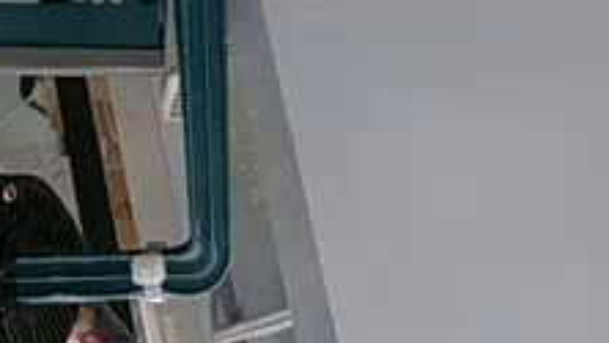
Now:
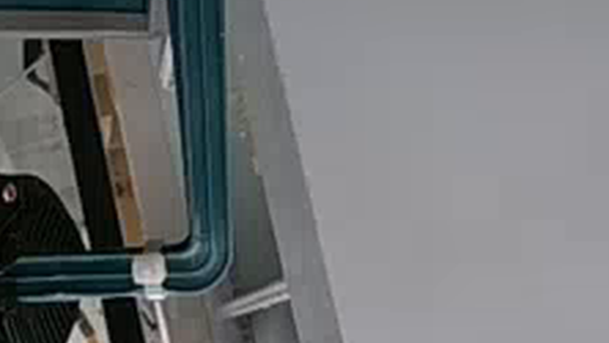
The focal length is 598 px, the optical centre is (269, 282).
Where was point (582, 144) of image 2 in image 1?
[568, 183]
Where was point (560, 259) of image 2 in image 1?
[548, 292]
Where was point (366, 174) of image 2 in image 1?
[365, 209]
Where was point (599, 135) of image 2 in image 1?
[584, 176]
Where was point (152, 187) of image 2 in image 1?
[150, 211]
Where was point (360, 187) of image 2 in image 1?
[360, 222]
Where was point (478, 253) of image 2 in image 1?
[471, 286]
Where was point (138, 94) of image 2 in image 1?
[138, 120]
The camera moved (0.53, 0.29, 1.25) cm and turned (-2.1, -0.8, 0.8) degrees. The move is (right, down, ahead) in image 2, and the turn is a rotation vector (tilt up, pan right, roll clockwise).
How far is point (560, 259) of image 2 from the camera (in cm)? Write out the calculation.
Match in image 1: (548, 292)
Lens distortion: small
Without the rotation = (548, 292) rotated by (2.1, 0.8, -0.8) degrees = (558, 266)
Disparity in y = 266 − 259 = 7 px, too small to triangulate
Depth ≈ 24.9 cm
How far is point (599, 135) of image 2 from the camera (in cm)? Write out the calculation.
Match in image 1: (584, 176)
Lens distortion: small
Without the rotation = (584, 176) rotated by (2.1, 0.8, -0.8) degrees = (595, 148)
Disparity in y = 148 − 135 = 13 px
Pixels from centre = 148 − 282 = -134 px
Depth = (focal length × move down − pixels from centre × move ahead) ÷ disparity = (598 × 0.29 − (-134) × 1.25) ÷ 13 = (173.42 − (-167.5)) ÷ 13 = 340.92 ÷ 13 = 26.2 cm
